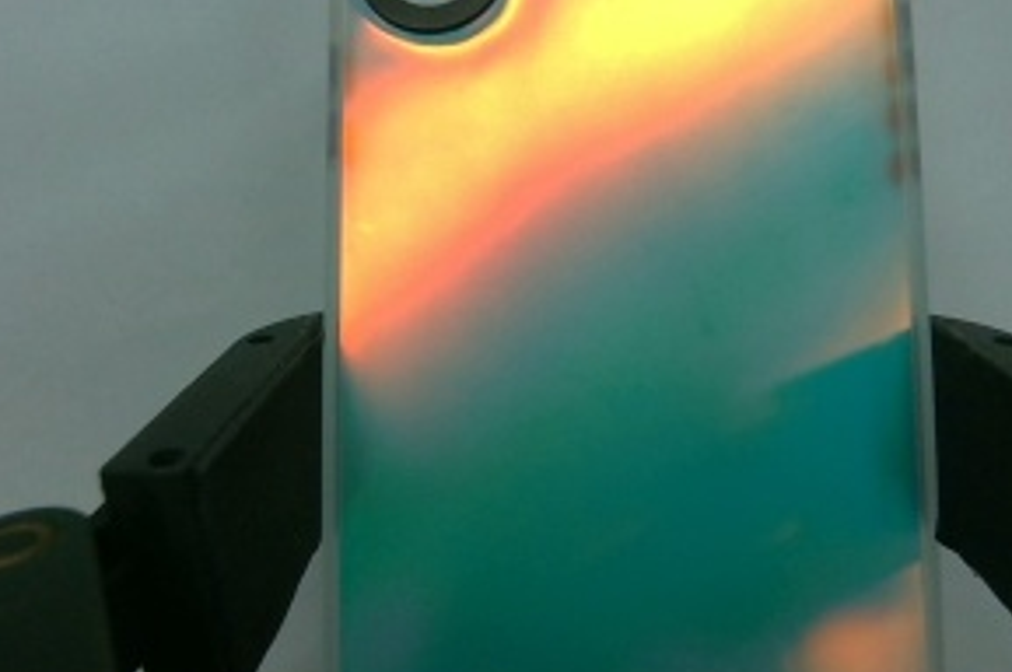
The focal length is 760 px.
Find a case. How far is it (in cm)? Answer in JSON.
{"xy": [625, 323], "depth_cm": 7.9}
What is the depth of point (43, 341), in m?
0.122
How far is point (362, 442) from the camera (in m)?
0.079
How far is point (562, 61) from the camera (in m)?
0.081
